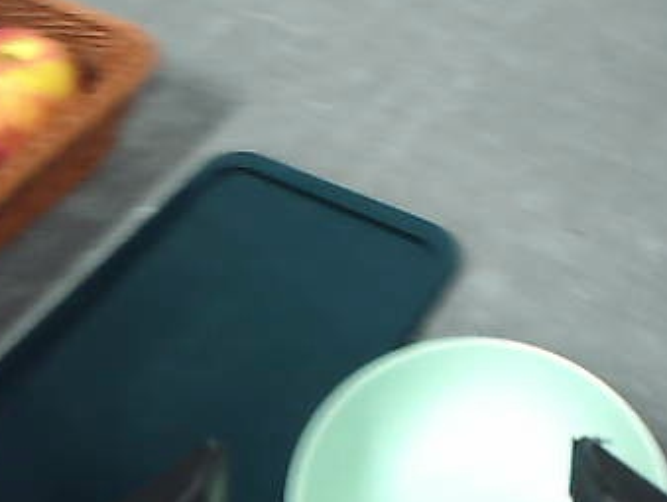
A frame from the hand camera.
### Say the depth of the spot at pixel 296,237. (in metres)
0.476 metres

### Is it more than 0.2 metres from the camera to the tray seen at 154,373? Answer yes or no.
yes

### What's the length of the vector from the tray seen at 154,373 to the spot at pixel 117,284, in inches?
2.4 inches

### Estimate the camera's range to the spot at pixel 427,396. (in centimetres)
37.6 centimetres

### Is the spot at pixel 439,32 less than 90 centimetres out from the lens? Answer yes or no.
yes

